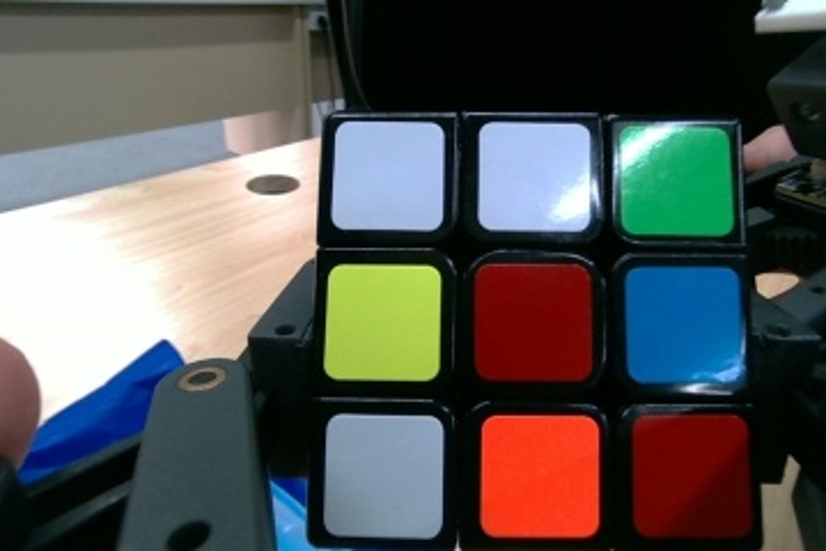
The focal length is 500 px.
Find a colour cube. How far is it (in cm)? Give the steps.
Location: (533, 418)
Edges: (315, 330), (746, 330)
Size in the image = 746 − 315 = 431 px
Actual size ≈ 6.2 cm
Distance = focal length × actual size ÷ size in the image = 500 × 6.2 ÷ 431 = 7.2 cm
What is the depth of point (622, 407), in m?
0.071
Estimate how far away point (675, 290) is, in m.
0.071
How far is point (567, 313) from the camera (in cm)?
7.2
